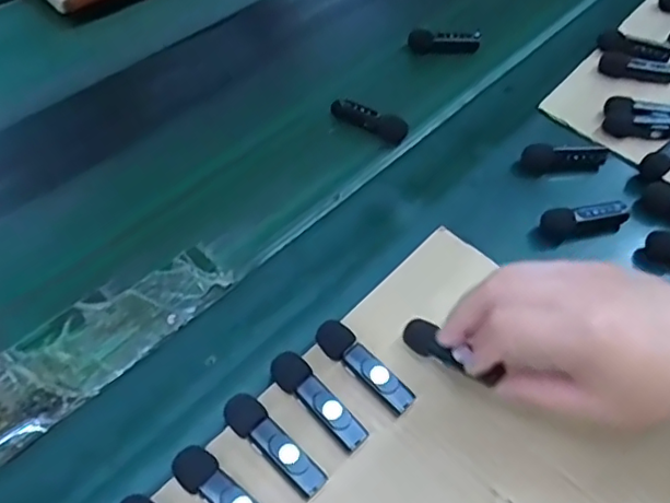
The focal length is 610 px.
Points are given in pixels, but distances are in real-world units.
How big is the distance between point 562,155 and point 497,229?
3.34 inches

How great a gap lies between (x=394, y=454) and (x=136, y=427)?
0.462 ft

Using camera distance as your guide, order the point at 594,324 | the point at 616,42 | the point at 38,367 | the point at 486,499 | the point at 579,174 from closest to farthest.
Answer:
the point at 594,324 < the point at 486,499 < the point at 38,367 < the point at 579,174 < the point at 616,42

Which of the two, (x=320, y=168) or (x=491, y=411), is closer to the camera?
(x=491, y=411)

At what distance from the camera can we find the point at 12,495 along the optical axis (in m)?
0.32

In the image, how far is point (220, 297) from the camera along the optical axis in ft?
1.29

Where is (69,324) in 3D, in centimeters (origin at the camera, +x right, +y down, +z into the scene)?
(-16.3, 4.5, 38.1)

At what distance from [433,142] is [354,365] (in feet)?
0.71

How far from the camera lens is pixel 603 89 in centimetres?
52.4

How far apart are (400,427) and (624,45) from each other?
41.6 centimetres

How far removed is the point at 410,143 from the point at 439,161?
0.111 feet

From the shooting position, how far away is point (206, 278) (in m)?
0.40

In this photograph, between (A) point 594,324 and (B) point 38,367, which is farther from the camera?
(B) point 38,367

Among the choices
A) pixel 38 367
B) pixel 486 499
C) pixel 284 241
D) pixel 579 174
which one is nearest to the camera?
pixel 486 499

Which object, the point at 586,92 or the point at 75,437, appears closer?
the point at 75,437

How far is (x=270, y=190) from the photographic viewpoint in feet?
1.54

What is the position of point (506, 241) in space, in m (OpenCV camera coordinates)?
(0.119, -0.007, 0.424)

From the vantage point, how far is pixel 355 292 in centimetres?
37.8

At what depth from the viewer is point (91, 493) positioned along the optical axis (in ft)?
1.03

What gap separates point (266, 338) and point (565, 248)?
0.23m

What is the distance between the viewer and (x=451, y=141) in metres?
0.48

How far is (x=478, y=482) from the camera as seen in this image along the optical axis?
1.071ft

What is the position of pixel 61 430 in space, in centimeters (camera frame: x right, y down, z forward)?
(-14.9, 9.8, 34.0)
